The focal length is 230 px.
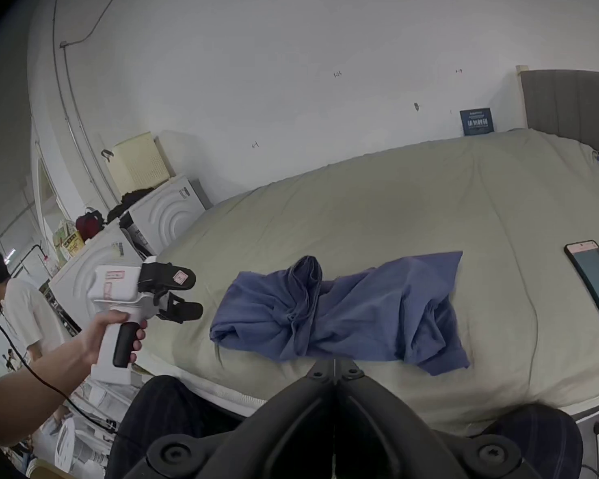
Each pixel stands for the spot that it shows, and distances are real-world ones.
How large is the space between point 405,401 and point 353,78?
1300mm

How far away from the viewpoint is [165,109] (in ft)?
4.78

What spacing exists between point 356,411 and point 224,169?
68.58 inches

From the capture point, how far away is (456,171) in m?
0.54

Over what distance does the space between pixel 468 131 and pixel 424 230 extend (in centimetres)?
98.1

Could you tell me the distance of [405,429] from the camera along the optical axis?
46 millimetres

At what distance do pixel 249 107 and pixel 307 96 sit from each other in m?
0.38

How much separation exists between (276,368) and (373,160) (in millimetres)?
913

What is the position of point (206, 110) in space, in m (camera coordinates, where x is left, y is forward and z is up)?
(0.654, 1.370, 0.884)

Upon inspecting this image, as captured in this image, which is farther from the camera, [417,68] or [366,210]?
[417,68]

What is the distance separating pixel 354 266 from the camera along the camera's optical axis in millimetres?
395

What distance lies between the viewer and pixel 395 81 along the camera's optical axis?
923 millimetres

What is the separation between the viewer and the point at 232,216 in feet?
3.51

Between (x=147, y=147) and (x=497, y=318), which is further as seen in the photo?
(x=147, y=147)

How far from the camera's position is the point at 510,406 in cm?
11.7

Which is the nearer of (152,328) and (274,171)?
(152,328)

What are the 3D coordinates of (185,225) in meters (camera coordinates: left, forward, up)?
(0.808, 1.521, 0.114)

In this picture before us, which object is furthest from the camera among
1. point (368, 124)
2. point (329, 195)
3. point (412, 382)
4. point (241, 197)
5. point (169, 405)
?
point (241, 197)

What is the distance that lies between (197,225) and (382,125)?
1166mm

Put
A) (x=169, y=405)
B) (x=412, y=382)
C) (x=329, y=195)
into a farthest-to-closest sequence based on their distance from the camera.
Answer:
(x=329, y=195)
(x=169, y=405)
(x=412, y=382)

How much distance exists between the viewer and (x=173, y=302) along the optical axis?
14.66 inches

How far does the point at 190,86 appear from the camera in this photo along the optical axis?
4.240ft

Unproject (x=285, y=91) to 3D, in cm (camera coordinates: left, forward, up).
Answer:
(10.3, 114.9, 84.1)
